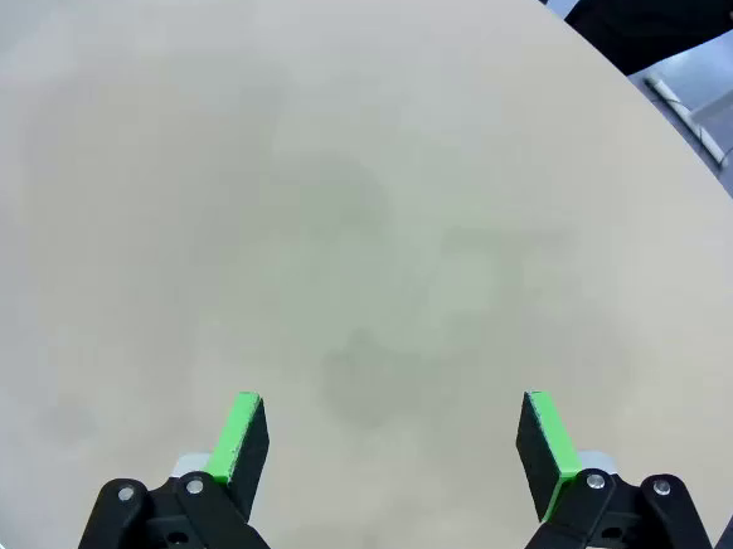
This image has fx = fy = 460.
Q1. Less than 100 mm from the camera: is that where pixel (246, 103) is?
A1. No.

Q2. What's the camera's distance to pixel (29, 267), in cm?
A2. 23.8 cm.

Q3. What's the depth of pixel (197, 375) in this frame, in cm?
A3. 24.7 cm.

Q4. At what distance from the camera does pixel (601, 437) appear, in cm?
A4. 27.8 cm.

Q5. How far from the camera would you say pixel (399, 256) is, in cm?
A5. 27.3 cm.

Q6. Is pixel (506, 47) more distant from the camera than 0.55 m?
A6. No.

